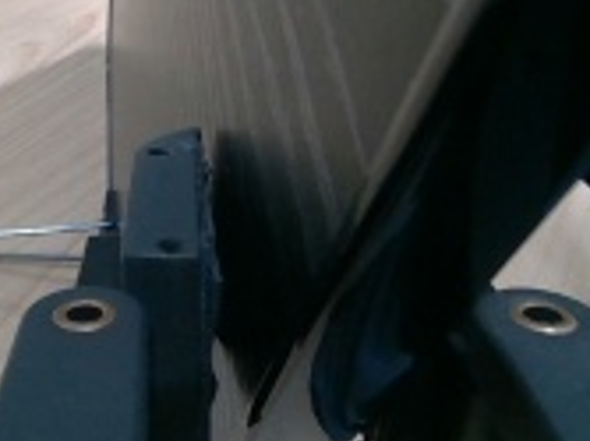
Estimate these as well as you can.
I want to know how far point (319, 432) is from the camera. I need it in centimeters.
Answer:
8.9
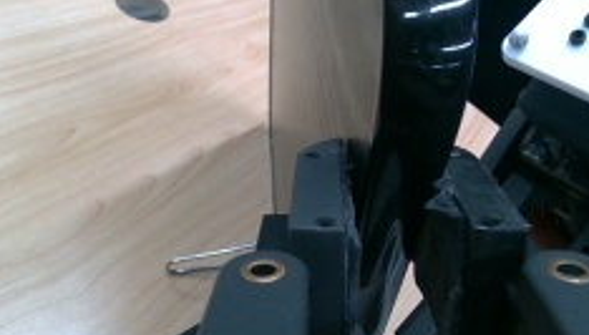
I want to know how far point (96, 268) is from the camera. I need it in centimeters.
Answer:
33.5
